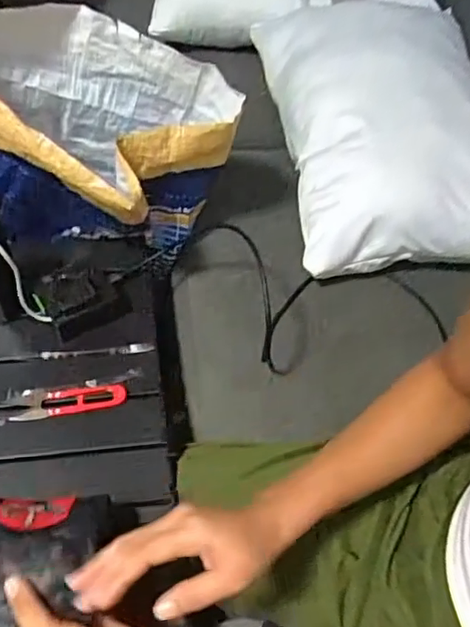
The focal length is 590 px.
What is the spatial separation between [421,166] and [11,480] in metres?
0.583

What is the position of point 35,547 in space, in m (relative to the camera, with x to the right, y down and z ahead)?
(-0.144, 0.168, 0.397)

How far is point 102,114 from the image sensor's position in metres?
0.772

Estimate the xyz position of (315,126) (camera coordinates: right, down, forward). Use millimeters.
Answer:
(104, -241, 812)

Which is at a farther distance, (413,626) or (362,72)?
(362,72)

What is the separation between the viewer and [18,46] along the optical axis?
0.677 meters

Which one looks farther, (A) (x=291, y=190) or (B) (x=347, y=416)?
(A) (x=291, y=190)

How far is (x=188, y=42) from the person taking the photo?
1.067 metres

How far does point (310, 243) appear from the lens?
2.388 feet

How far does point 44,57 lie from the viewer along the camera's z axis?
704mm

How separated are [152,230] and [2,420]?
305mm

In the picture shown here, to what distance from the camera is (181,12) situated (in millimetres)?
1030

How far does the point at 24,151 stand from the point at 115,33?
19.8 cm

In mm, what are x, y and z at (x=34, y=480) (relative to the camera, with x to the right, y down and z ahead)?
(-191, 159, 534)

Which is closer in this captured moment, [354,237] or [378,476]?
[378,476]

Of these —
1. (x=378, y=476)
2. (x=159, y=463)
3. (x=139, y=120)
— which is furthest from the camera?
(x=139, y=120)

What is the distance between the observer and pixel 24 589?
36.3 cm

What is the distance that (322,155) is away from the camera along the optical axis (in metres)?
0.784

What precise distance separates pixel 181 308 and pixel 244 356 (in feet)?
0.318

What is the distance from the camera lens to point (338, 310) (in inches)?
29.05

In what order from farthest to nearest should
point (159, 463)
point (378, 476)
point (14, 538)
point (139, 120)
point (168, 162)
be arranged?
point (139, 120) → point (168, 162) → point (159, 463) → point (378, 476) → point (14, 538)

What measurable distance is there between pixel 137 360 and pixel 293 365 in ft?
0.619

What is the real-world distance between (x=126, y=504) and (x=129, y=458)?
45mm
